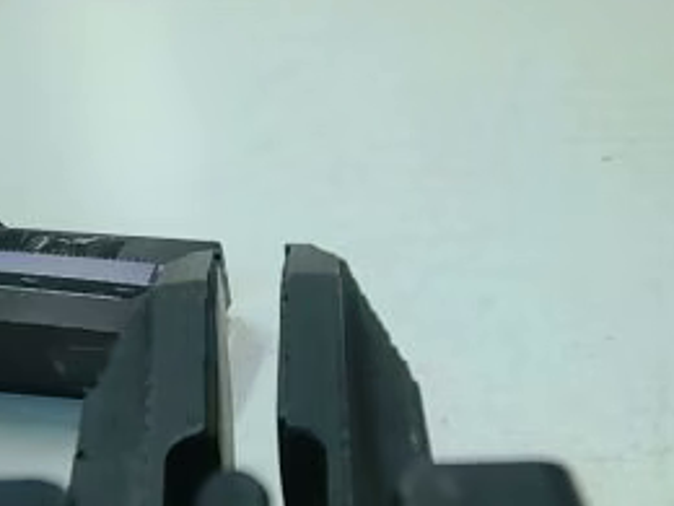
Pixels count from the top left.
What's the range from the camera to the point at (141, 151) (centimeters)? 39.9 centimeters
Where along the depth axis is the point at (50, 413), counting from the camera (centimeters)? 23.8 centimeters
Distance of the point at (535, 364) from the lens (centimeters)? 23.5 centimeters
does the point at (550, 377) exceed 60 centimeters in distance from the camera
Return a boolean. False
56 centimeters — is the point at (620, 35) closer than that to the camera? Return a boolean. True
